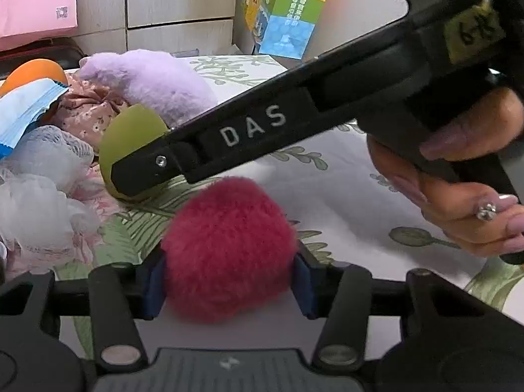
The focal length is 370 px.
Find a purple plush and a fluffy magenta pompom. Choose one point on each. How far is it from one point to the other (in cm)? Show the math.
Purple plush: at (157, 80), depth: about 21.7 cm
Fluffy magenta pompom: at (229, 246), depth: about 11.9 cm
Offset in the image plane: about 8.7 cm
Depth offset = 21.7 - 11.9 = 9.8 cm
Distance = sqrt(offset in the image plane^2 + depth offset^2) = sqrt(8.7^2 + 9.8^2) = 13.1 cm
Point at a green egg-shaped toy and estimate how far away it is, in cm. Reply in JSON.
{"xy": [138, 125], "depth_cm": 18.6}
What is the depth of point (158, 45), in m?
1.040
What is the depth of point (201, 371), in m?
0.056
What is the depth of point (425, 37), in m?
0.090
